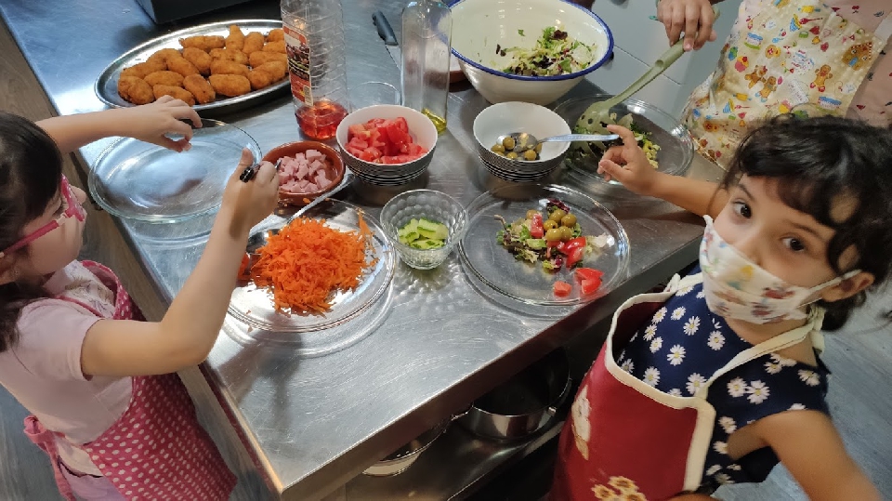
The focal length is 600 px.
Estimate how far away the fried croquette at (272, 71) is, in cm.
147.3
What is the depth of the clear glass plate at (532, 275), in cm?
117.9
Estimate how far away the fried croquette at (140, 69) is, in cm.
144.8
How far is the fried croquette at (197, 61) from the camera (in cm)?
149.1
